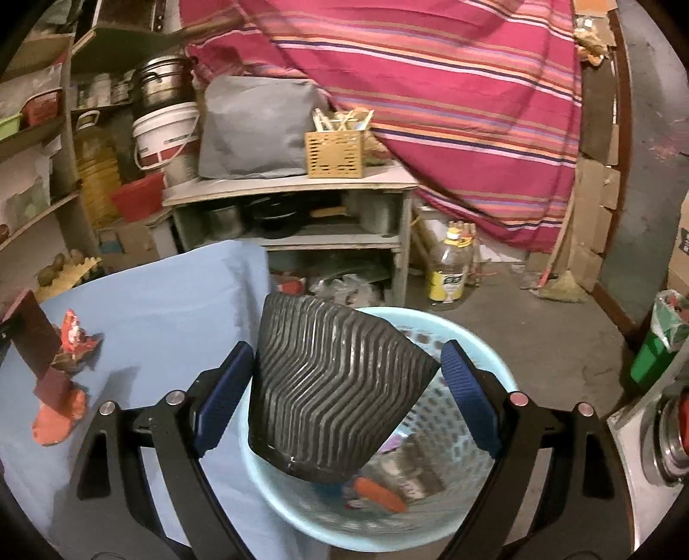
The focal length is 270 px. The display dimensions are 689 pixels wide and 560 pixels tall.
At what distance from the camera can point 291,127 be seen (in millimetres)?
663

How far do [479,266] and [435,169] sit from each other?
0.58 metres

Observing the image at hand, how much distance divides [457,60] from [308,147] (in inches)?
28.59

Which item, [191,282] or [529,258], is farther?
[529,258]

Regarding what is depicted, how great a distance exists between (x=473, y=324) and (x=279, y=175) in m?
0.90

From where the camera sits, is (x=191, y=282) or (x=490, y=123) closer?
(x=191, y=282)

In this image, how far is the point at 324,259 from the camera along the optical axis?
3.475 ft

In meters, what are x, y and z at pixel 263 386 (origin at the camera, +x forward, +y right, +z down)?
(0.100, -0.033, 0.046)

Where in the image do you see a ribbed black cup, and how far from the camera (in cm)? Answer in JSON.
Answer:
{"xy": [331, 387], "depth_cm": 9.4}

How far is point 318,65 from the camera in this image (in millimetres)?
763

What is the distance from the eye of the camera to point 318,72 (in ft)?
2.55

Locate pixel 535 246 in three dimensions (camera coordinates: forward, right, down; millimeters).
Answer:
(1151, 1026, -149)

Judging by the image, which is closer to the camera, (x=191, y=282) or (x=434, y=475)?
(x=434, y=475)

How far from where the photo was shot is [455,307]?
105.2 cm

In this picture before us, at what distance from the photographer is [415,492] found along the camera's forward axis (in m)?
0.24

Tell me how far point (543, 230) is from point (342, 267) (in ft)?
3.49

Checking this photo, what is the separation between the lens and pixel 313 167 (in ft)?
2.24

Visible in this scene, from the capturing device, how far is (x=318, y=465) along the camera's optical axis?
0.08 meters
